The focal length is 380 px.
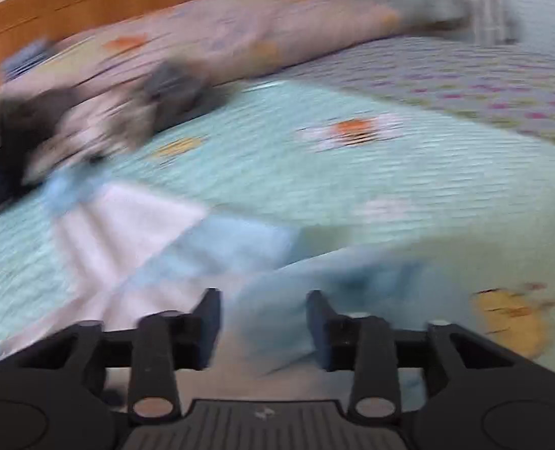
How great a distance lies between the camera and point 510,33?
1582 millimetres

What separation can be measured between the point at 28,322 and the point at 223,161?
0.353m

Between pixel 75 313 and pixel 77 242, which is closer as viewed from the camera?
pixel 75 313

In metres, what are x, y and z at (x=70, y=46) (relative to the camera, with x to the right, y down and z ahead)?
(-0.594, -0.510, 0.881)

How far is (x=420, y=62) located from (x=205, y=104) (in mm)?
568

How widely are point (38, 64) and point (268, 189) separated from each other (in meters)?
0.816

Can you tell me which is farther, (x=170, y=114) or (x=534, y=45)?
(x=534, y=45)

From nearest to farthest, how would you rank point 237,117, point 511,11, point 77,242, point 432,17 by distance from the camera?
point 77,242 < point 237,117 < point 511,11 < point 432,17

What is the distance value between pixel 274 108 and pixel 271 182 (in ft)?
0.962

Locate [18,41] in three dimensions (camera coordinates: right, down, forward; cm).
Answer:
(-88.7, -62.3, 96.3)

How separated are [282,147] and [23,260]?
409 mm

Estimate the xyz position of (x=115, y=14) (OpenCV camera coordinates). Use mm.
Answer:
(-585, -759, 1129)

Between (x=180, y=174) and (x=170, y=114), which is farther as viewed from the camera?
(x=170, y=114)

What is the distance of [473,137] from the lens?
0.481m

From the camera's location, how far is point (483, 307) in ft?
0.838

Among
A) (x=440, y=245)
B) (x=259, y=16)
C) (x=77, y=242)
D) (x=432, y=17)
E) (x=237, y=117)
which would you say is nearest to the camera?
(x=440, y=245)

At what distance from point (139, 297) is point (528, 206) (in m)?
0.404

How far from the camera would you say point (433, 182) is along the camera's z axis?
40.8 centimetres

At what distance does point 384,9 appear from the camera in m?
1.203

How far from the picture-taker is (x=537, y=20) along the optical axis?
1418 mm

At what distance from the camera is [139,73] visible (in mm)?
793

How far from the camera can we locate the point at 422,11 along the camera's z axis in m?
1.941

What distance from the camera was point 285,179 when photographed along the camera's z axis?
0.473 metres
